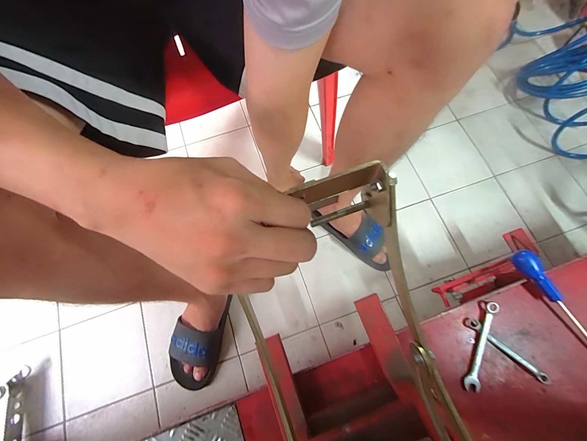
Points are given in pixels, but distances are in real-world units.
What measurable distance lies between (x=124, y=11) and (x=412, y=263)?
0.693 meters

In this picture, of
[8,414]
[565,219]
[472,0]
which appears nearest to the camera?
[472,0]

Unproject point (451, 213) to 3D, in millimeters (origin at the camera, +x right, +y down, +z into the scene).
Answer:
(416, -18, 688)

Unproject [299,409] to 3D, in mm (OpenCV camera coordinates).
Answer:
(8, 276, 381)

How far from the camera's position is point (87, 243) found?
0.294 meters

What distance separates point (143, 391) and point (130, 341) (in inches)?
4.45

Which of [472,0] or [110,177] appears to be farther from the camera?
[472,0]

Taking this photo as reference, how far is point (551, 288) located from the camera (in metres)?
0.428

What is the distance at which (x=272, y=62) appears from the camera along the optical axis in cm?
25.9

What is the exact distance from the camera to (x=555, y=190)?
0.695 metres

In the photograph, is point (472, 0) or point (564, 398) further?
point (564, 398)

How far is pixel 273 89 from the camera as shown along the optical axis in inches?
11.46

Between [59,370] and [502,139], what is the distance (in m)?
1.289

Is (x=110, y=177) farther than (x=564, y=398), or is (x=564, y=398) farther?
(x=564, y=398)

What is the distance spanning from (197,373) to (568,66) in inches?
48.01

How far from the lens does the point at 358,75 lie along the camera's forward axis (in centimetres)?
84.1

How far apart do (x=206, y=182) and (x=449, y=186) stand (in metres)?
0.751

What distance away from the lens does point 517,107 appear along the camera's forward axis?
778mm

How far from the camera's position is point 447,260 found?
65.7cm

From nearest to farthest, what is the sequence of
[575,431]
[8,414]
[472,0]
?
1. [472,0]
2. [575,431]
3. [8,414]

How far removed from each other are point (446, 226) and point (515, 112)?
43.2cm

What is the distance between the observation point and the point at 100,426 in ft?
1.844

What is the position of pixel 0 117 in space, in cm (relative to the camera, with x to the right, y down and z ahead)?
(-16.7, -5.8, 14.9)
